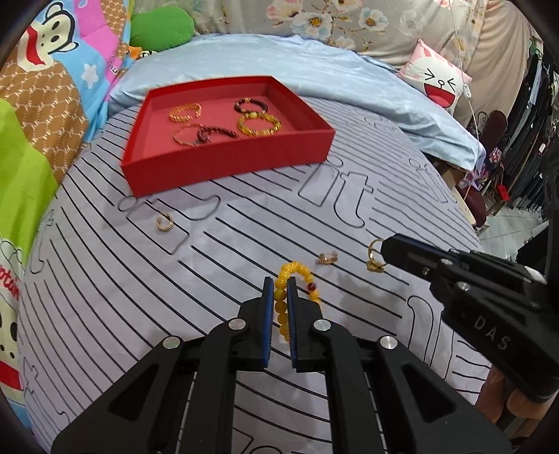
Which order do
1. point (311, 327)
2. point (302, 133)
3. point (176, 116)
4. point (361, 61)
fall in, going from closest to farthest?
point (311, 327), point (302, 133), point (176, 116), point (361, 61)

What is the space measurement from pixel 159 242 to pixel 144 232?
2.1cm

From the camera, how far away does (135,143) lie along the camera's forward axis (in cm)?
20.7

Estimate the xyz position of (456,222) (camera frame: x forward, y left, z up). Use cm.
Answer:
(25.1, -27.6, 0.7)

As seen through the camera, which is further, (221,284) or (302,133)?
(302,133)

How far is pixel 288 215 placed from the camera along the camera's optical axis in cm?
21.3

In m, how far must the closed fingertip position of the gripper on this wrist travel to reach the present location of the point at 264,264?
0.053

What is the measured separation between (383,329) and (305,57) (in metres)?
0.807

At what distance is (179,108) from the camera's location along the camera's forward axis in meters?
0.313

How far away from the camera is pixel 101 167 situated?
21.8 cm

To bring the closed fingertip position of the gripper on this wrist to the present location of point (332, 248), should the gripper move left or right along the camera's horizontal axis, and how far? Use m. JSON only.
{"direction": "right", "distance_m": 0.051}

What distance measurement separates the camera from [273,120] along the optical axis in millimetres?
313

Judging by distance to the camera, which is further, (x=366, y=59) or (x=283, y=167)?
(x=366, y=59)

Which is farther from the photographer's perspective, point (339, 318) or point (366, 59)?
point (366, 59)

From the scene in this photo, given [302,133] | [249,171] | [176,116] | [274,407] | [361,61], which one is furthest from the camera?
[361,61]

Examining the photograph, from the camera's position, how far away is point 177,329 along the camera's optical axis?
139mm

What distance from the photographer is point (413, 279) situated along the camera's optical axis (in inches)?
7.45

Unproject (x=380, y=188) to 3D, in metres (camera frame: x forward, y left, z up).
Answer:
(0.260, -0.134, 0.051)

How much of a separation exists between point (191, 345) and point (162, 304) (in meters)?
0.101

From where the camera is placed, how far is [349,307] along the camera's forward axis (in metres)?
0.169

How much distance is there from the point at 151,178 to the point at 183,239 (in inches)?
2.95

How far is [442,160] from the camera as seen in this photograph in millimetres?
516

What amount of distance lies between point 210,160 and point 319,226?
0.129 m

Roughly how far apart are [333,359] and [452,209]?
13.58 inches

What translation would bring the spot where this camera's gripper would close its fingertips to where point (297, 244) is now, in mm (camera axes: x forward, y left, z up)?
(66, -17, 18)

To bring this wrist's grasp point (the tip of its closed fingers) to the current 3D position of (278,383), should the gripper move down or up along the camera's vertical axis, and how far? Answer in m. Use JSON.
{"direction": "down", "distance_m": 0.080}

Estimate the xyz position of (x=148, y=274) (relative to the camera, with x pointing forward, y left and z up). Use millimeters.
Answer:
(159, 114, -41)
